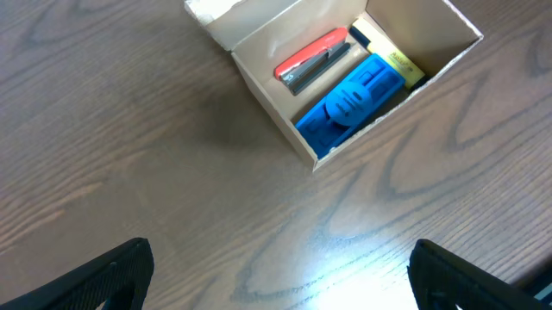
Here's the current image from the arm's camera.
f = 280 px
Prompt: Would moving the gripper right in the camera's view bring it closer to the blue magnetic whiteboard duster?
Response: yes

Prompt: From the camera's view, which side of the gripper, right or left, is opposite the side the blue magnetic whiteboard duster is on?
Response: left

